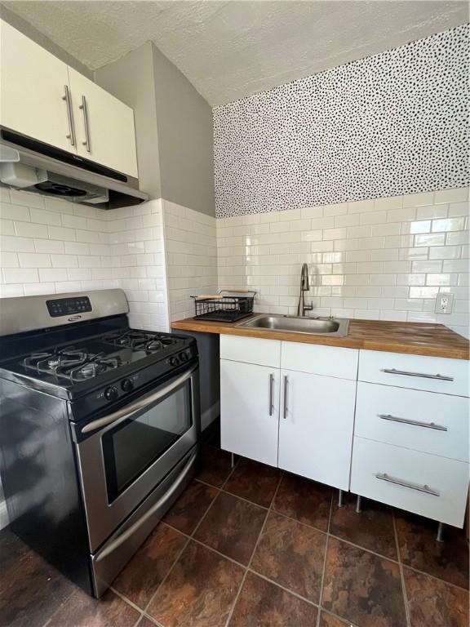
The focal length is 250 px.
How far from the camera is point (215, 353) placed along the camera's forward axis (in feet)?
6.63

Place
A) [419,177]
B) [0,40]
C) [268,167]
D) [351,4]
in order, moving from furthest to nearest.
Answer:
[268,167] > [419,177] > [351,4] > [0,40]

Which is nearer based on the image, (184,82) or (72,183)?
(72,183)

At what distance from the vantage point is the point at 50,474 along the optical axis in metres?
0.95

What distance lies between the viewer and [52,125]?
1.12 meters

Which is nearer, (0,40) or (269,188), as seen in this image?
(0,40)

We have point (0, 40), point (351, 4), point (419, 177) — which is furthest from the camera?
point (419, 177)

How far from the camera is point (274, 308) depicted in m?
1.95

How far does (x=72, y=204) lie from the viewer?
4.82 feet

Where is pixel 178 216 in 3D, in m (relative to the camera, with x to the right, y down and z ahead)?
(-0.37, -0.63, 1.63)

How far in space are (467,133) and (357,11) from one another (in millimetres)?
831

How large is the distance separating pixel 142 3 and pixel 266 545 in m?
2.57

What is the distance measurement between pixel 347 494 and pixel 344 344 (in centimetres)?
94

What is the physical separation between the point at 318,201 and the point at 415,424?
1.41 meters

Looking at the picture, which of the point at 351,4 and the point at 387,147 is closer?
the point at 351,4

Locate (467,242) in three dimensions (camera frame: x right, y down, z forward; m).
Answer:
(1.29, -0.39, 1.40)

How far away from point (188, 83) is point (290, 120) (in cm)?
72

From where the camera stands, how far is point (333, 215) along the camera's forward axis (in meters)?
1.68

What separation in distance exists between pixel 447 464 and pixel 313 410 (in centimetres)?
58

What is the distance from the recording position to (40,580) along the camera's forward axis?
1.04 meters

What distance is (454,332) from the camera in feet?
4.42

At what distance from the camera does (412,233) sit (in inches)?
59.2

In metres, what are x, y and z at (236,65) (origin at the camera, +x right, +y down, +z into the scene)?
(0.01, -1.51, 1.53)
